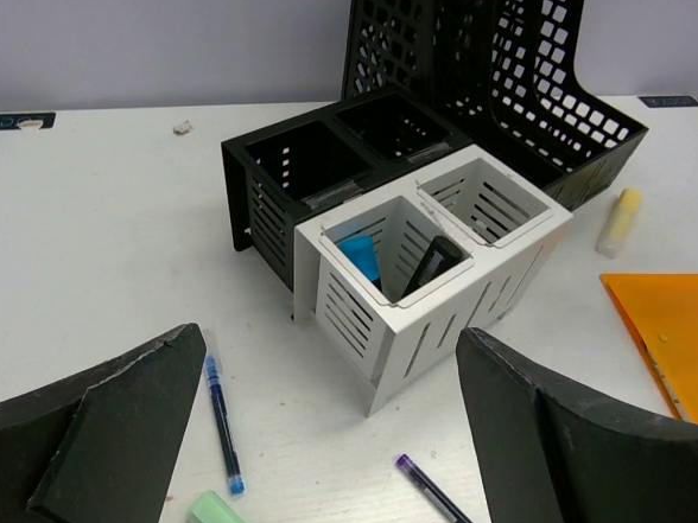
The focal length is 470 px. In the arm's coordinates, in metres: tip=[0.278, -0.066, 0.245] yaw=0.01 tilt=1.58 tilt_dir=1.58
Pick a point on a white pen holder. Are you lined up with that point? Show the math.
White pen holder: pixel (431, 291)
Going straight down, the gripper lands at: (300, 518)
Gap right in the picture ≈ 0.072 m
Gap up in the picture ≈ 0.104 m
Picture right, in the arm's axes = (cos(yaw), sin(yaw)) = (cos(0.01), sin(0.01)) = (1.000, 0.010)
Picture up, in the arm's axes = (-sin(yaw), cos(yaw)) = (-0.010, 1.000)
Move = gap right × picture right + gap up × picture up = 0.072 × (1.000, 0.010) + 0.104 × (-0.010, 1.000) = (0.071, 0.105) m
Goal = tip + move = (0.278, -0.066) + (0.071, 0.105) = (0.349, 0.039) m
Distance to move = √(0.071² + 0.105²) = 0.127 m
Lined up (within 0.02 m)? 0.127 ≥ 0.02, so no
